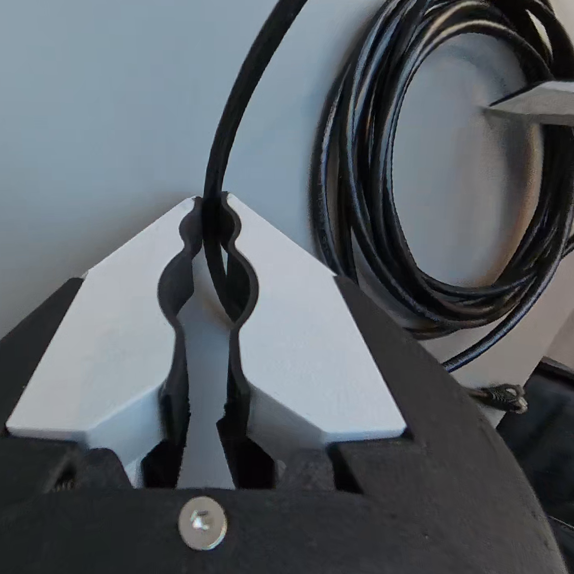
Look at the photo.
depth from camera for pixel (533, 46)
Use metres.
The z-distance from the camera to pixel (533, 46) is 0.23 m.

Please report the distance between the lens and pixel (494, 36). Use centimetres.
Pixel (494, 36) is at a depth of 23 cm.

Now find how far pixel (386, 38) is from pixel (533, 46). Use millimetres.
A straight line from pixel (533, 46) to pixel (386, 38) would be 113 mm long.

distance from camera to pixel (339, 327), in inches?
The distance between the lens and pixel (339, 327) is 3 in.

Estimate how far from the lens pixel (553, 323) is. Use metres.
Relative to the camera, pixel (553, 323) sits at a depth of 0.34 m.

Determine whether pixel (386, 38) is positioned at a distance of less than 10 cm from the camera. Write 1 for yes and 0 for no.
0

